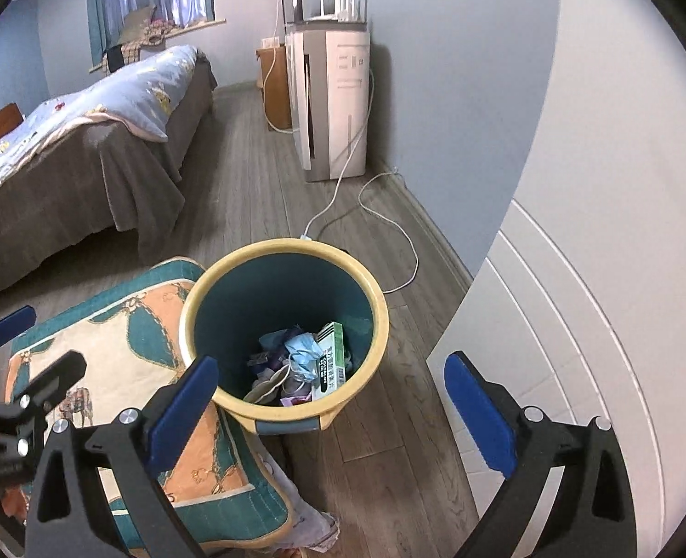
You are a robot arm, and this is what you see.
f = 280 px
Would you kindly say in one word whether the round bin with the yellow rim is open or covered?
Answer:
Open
At what distance from the camera does the surface at (320, 266) appear? Measure in centimetres. Number only.
Answer:
40.8
What's the range from the camera to the surface at (349, 143)? Measure in centimetres. Number only.
Answer:
91.3
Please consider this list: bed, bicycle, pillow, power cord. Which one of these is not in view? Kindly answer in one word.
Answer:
Bicycle
Please report the distance between the lens and the surface at (539, 230). Measure in centimetres. Number only.
Answer:
22.3
What's the distance to the blue face mask located at (305, 346) from the camera position? Measure in centimetres. Number only.
Answer:
44.7
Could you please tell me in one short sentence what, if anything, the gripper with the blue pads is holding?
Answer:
The gripper's jaws are open and it isn't holding anything.
